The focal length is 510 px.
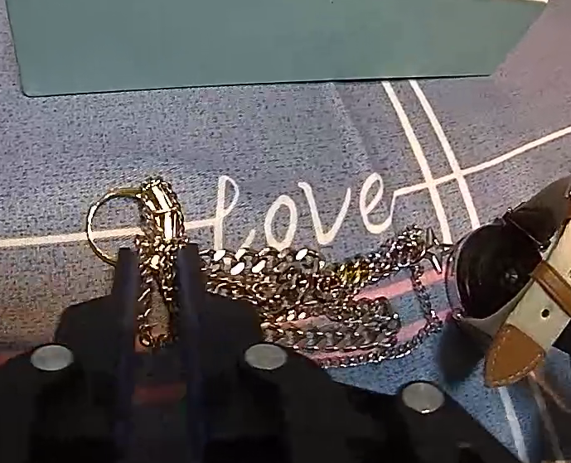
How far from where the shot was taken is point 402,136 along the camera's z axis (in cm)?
18.2

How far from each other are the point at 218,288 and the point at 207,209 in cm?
2.3

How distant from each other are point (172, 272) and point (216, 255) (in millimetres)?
14

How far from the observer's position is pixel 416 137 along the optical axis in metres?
0.183

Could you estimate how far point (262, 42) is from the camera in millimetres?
149

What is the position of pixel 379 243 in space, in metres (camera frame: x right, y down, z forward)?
(0.030, 0.005, 0.159)

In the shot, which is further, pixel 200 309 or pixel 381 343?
pixel 381 343

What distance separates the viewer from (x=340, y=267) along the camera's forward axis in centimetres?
14.9

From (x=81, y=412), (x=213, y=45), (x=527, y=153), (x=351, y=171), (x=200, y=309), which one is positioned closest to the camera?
(x=81, y=412)

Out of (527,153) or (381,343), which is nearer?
(381,343)

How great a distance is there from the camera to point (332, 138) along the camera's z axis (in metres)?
0.170

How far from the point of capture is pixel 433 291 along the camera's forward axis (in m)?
0.158

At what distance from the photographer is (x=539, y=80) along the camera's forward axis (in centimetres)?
21.1

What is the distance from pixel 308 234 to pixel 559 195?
77 millimetres

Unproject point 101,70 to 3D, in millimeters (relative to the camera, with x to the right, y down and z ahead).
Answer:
(-54, -48, 139)

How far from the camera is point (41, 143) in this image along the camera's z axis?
135 mm

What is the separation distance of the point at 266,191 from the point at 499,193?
0.092 meters
